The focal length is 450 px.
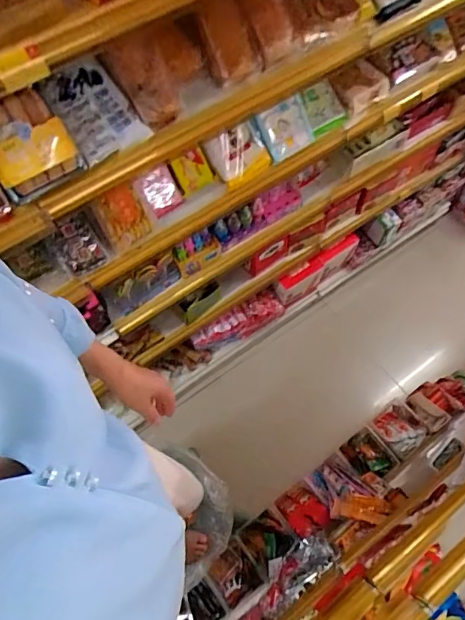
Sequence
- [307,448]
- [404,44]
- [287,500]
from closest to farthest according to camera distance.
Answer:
[404,44]
[287,500]
[307,448]

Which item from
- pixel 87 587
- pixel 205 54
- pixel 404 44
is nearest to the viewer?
pixel 87 587

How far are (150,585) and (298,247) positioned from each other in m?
1.451

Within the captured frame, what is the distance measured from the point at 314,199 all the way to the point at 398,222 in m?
0.534

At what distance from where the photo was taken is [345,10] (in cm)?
102.1

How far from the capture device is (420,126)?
157.0 cm

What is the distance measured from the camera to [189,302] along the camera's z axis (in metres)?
1.500

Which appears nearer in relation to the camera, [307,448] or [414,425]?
[414,425]

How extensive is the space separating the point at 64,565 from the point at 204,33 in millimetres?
916

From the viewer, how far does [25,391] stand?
24.9 centimetres

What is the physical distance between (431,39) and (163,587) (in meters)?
1.445

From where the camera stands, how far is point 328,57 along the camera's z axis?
101.1 centimetres

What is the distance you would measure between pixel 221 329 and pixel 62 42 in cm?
111.6

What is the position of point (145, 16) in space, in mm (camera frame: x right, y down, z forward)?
(-132, -449, 774)

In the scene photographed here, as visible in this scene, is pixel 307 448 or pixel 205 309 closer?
pixel 205 309

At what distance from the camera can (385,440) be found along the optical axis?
64.35 inches

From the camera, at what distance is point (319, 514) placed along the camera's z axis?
1497 mm

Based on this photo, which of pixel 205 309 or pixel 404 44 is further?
pixel 205 309

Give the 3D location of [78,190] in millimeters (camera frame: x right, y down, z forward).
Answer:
(-281, -214, 884)

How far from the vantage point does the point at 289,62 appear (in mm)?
1000

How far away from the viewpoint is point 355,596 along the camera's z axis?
0.838 m

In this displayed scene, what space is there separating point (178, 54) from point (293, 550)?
4.532 feet

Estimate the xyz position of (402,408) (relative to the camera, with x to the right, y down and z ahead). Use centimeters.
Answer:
(68.4, 39.9, 175.2)
